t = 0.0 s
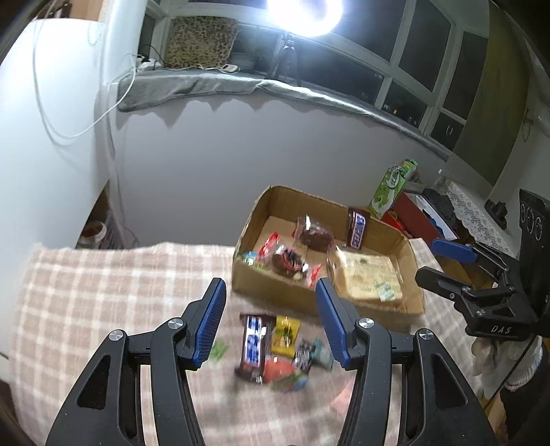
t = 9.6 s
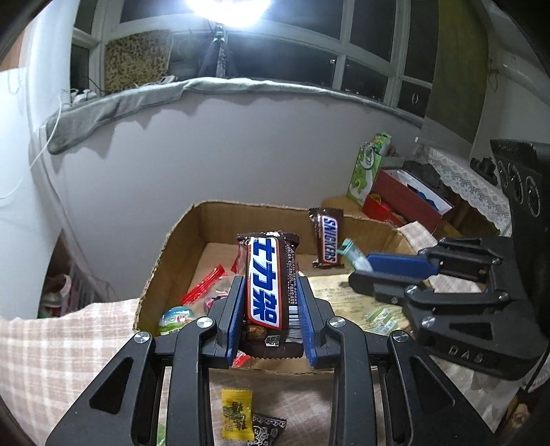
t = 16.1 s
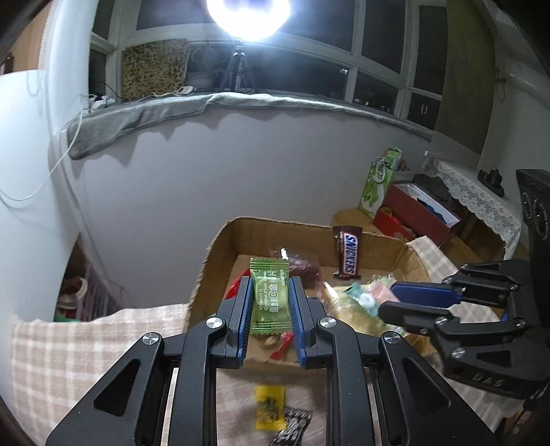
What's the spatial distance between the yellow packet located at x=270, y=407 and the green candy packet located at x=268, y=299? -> Roughly 124 mm.
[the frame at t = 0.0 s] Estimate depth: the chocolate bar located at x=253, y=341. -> Roughly 195 mm.
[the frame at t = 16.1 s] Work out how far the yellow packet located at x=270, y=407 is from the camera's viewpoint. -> Roughly 140 mm.
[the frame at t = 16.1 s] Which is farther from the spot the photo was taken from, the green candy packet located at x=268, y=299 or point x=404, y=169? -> Point x=404, y=169.
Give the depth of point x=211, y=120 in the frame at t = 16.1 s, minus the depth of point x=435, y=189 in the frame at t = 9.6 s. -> -270 mm.
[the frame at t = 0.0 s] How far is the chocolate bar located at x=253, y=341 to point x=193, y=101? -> Roughly 580 mm.
